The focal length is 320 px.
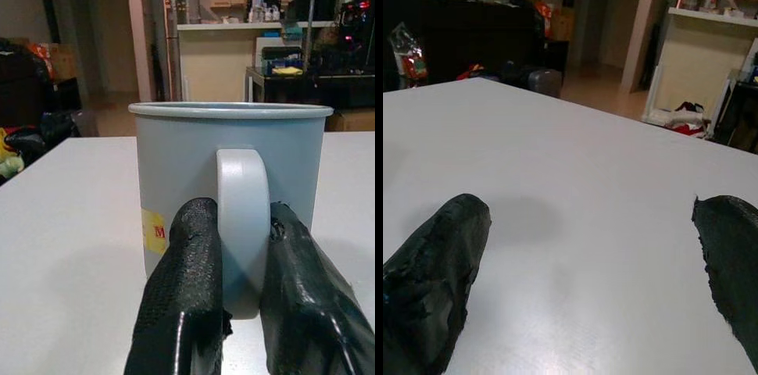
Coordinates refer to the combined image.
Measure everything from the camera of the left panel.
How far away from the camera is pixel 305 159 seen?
0.11 metres

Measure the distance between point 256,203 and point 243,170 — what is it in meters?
0.01

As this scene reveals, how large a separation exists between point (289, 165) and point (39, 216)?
1.266ft

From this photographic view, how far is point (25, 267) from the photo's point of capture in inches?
12.90

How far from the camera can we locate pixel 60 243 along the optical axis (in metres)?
0.36

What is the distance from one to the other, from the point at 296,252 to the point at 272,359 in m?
0.02

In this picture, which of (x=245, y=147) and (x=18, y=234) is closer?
(x=245, y=147)

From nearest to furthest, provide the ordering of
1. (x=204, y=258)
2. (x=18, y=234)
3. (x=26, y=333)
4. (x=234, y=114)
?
(x=204, y=258)
(x=234, y=114)
(x=26, y=333)
(x=18, y=234)

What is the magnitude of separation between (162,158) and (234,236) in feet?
0.17

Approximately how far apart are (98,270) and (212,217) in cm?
26.0

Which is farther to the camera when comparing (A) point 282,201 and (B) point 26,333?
(B) point 26,333

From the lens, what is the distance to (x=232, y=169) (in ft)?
0.27

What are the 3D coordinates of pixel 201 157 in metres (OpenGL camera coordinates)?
(0.005, 0.010, -0.104)

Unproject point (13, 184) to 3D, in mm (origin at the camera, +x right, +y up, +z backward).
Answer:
(-276, 4, -526)

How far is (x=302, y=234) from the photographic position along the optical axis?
0.239 feet

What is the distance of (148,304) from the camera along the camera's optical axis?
62mm

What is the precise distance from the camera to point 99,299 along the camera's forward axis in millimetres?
278

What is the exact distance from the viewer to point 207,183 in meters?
0.10

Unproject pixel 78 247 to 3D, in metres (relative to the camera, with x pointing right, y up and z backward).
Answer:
(-0.116, -0.065, -0.349)

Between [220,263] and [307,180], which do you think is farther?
[307,180]

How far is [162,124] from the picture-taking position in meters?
0.11

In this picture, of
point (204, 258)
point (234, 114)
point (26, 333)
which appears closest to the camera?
point (204, 258)
